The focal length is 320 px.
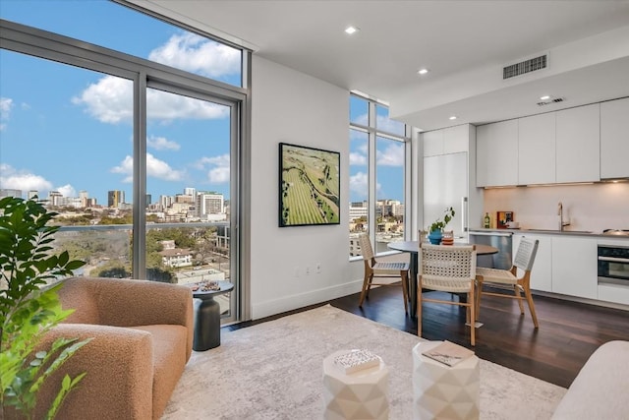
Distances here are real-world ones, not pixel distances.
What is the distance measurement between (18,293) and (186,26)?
2909mm

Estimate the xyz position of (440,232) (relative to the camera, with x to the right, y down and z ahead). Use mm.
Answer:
(1472, 264, 3783)

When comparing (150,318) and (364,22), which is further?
(364,22)

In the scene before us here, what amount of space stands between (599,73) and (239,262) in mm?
4246

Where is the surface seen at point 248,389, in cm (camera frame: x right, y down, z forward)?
(-45, 122, 221)

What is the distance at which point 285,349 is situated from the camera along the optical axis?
2795mm

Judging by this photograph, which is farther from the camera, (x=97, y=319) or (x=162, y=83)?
(x=162, y=83)

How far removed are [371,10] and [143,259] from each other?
2.98m

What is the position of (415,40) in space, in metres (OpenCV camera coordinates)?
(1.03, -1.74, 3.33)

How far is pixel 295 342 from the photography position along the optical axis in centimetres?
294

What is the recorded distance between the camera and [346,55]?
367 cm

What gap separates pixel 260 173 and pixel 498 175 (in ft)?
12.7

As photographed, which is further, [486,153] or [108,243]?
[486,153]

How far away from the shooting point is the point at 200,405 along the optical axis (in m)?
2.02

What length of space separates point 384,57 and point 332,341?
122 inches

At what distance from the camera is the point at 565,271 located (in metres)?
4.33

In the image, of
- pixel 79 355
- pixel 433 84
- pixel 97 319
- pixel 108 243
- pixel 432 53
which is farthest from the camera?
pixel 433 84

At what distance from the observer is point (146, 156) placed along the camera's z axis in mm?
2994

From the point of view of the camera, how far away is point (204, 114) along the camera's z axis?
3.42m

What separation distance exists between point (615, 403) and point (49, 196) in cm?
348

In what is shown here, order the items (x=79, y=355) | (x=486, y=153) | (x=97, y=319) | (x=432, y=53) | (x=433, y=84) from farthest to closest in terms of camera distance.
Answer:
(x=486, y=153)
(x=433, y=84)
(x=432, y=53)
(x=97, y=319)
(x=79, y=355)

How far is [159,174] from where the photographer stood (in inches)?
122

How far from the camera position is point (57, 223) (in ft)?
8.42
